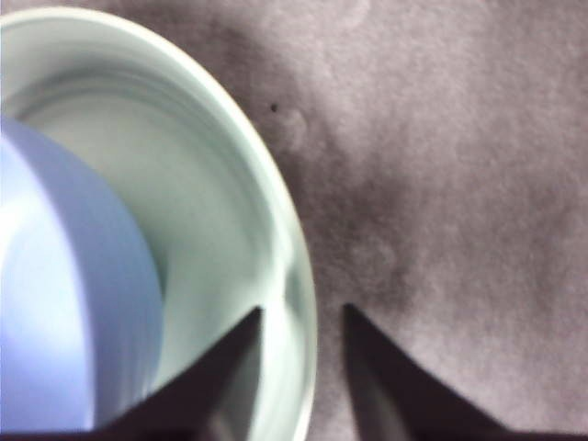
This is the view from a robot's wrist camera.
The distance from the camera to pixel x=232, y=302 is 14.6 cm.
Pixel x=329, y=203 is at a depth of 13.7 cm.
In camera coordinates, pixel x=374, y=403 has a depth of 8.6 cm.
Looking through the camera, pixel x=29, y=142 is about 11.0 cm away.
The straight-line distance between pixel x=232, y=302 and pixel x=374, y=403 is 7.2 cm.
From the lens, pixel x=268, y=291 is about 13.9 cm away.
